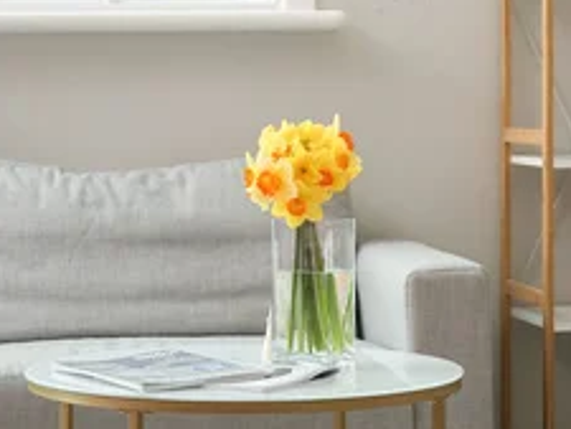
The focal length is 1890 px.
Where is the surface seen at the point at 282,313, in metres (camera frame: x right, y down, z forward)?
(0.00, 0.15, 2.96)

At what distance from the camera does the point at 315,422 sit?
348cm

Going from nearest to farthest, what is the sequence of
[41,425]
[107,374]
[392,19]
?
[107,374]
[41,425]
[392,19]

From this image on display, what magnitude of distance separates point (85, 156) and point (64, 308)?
0.50 meters

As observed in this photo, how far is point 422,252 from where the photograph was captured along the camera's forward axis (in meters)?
3.85

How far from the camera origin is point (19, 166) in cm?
399

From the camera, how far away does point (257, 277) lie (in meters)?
3.93

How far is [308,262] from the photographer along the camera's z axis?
2.95 m

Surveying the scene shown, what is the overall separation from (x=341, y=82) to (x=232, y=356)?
1.39 metres

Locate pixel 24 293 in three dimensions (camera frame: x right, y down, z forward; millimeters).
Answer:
(-532, 160, 3832)

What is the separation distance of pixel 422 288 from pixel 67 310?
0.76m

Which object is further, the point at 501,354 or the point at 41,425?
the point at 501,354

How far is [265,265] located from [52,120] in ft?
2.07

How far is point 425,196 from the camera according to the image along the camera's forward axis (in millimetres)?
4343

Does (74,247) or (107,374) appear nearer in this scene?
(107,374)

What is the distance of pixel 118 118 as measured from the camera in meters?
4.23

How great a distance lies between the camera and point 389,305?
3681 millimetres

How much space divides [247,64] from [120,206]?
0.54m

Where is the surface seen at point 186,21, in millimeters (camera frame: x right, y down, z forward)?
(-219, -428, 4195)

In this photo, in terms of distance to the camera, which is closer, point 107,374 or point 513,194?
point 107,374

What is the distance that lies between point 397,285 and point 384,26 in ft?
2.97

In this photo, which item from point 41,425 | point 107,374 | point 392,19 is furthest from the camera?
point 392,19

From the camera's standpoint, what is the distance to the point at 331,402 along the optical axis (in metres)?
2.67
